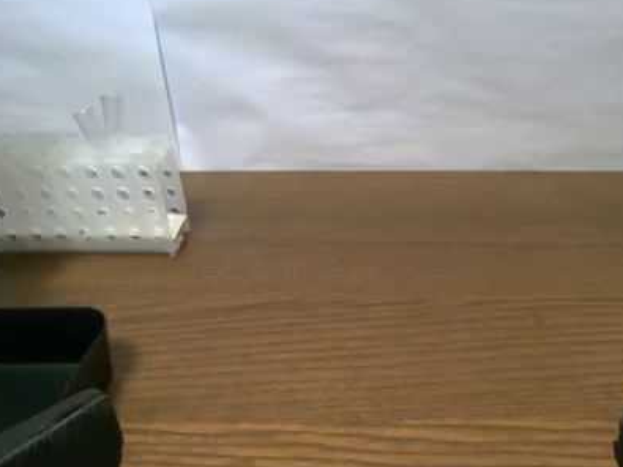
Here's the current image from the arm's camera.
**Question:** Are the jaws located right of the rack @ (78, 210) in this frame?
**Answer:** Yep

**Question:** Which side of the tray @ (7, 347) are the gripper jaws on in the image, right or left?
**Answer:** Right

**Question:** To get to the tray @ (7, 347), what vertical direction in the photo does the rack @ (78, 210) need to move in?
**Answer:** Down

**Question:** Determine whether a 13 cm forward translation of the gripper leaves the fingertips short of the point level with the tray @ (7, 347).
**Answer:** Yep

